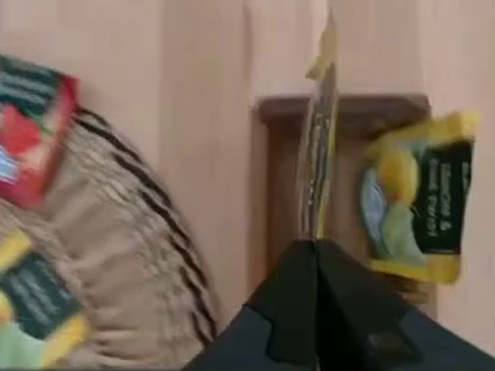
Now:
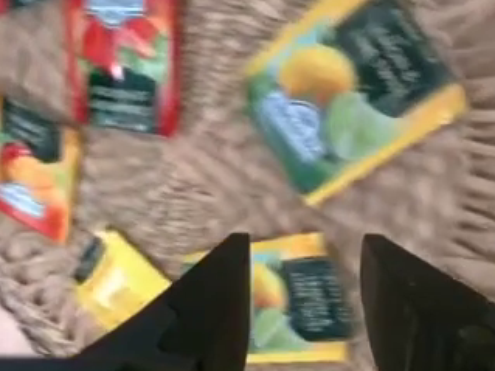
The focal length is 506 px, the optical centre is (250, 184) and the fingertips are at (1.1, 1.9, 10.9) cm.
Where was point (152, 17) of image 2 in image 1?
out of view
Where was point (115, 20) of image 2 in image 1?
out of view
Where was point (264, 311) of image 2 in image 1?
out of view
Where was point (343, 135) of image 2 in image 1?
[3, 356]
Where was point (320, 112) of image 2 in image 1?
out of view
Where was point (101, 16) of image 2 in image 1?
out of view
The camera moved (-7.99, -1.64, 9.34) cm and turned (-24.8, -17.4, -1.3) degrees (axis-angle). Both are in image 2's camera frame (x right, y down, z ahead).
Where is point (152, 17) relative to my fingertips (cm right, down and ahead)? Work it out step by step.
Same point in image 1: out of view, so can't triangulate
Estimated depth ≈ 22.2 cm
Right of the camera = (x - centre x) * depth / focal length = (152 - 250) * 22.2 / 506 = -4.3 cm
Down from the camera = (y - centre y) * depth / focal length = (17 - 184) * 22.2 / 506 = -7.3 cm
Offset = (right, down, depth) - fingertips = (-4.3, -7.3, 22.2) - (1.1, 1.9, 10.9) = (-5.4, -9.2, 11.3) cm
Between the fingers? no
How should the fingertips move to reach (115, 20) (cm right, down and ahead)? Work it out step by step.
Same point in image 1: out of view, so can't triangulate
Estimated depth ≈ 22.9 cm
Right of the camera = (x - centre x) * depth / focal length = (115 - 250) * 22.9 / 506 = -6.1 cm
Down from the camera = (y - centre y) * depth / focal length = (20 - 184) * 22.9 / 506 = -7.4 cm
Offset = (right, down, depth) - fingertips = (-6.1, -7.4, 22.9) - (1.1, 1.9, 10.9) = (-7.2, -9.3, 12.0) cm
Between the fingers? no
